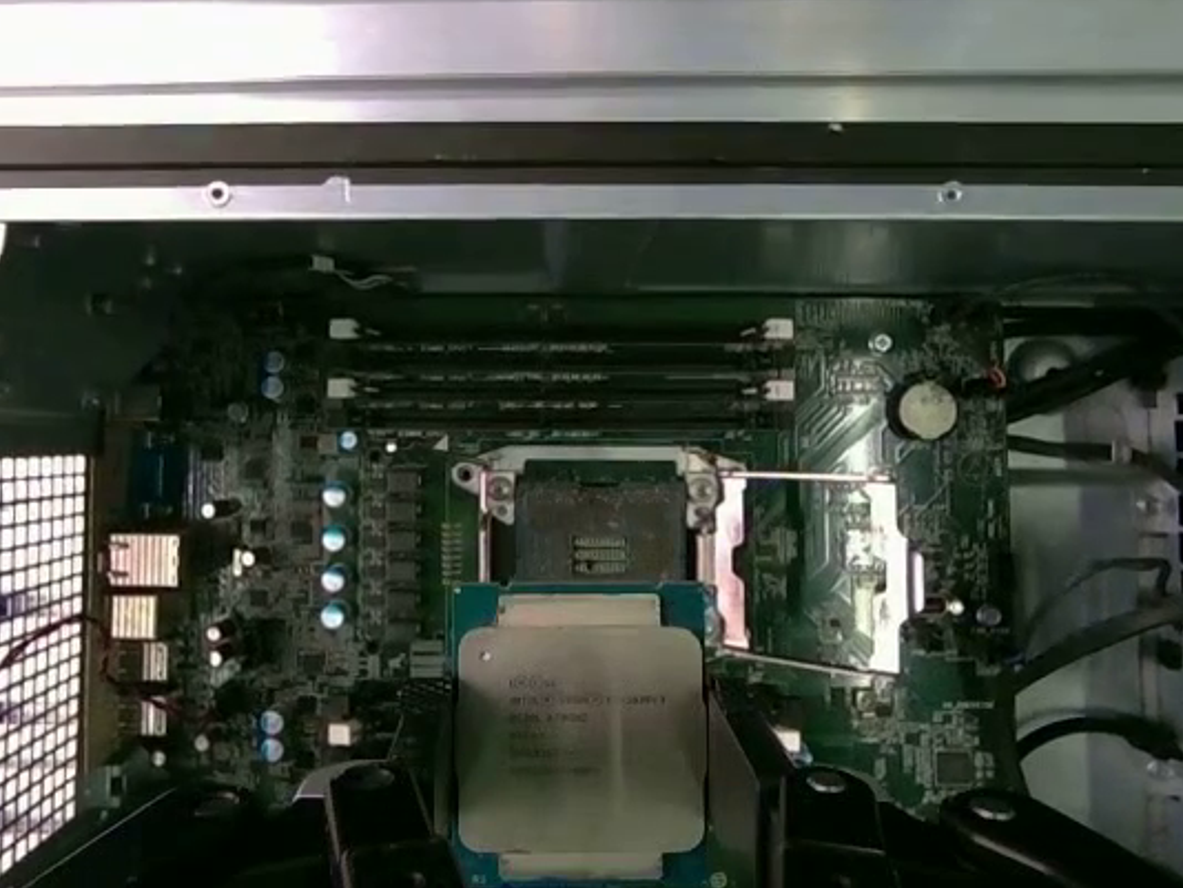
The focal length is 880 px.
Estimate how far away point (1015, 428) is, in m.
0.323
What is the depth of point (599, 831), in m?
0.149
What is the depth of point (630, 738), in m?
0.150
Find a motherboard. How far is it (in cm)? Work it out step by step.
Pixel: (366, 459)
Opposite edges: (109, 541), (1007, 554)
Span in pixels = sqrt((1007 - 109)**2 + (554 - 541)**2) = 898 px
Real span ~ 30.0 cm
Distance from the camera = focal length * real span / span in pixels = 880 * 30.0 / 898 = 29.4 cm
